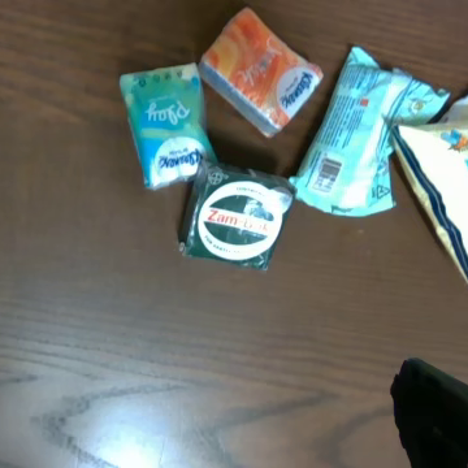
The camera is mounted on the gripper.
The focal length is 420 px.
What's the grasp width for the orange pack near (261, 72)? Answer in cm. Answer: 7.3 cm
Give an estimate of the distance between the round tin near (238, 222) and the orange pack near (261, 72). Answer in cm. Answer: 10.3 cm
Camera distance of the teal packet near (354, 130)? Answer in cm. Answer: 29.2 cm
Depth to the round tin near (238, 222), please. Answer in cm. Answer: 27.7 cm
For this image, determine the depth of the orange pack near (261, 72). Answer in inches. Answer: 11.2 in
